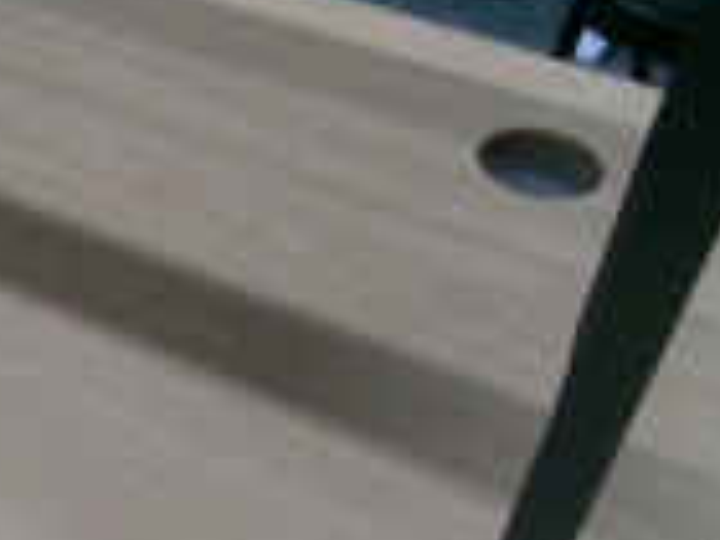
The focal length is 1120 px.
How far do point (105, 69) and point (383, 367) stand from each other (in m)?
0.205

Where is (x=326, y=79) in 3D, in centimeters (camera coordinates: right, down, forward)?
(-1.6, -8.1, 49.7)

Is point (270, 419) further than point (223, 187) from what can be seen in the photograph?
No

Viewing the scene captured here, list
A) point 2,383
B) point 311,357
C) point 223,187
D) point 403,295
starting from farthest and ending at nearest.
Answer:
point 223,187 > point 403,295 > point 311,357 > point 2,383

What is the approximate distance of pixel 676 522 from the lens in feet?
1.082

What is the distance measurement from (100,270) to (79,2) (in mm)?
199

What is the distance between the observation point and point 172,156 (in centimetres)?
43.6

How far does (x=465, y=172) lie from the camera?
454mm

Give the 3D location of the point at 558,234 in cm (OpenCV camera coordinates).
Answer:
(6.9, -1.2, 43.1)

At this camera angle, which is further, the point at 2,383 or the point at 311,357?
the point at 311,357

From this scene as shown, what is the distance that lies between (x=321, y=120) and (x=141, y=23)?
10.9cm

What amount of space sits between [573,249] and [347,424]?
0.419ft

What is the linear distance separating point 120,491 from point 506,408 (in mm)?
123

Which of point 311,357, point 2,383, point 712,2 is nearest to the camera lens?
point 712,2

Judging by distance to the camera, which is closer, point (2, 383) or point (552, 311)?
point (2, 383)

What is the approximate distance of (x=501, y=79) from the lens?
0.514 metres

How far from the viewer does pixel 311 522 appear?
0.308 metres

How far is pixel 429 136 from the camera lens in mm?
472

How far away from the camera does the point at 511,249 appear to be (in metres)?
0.420

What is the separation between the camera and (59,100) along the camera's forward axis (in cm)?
45.8

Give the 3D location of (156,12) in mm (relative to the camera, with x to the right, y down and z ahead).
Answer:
(-95, -120, 525)

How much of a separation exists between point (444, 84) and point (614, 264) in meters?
0.331

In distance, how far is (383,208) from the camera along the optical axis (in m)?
0.428
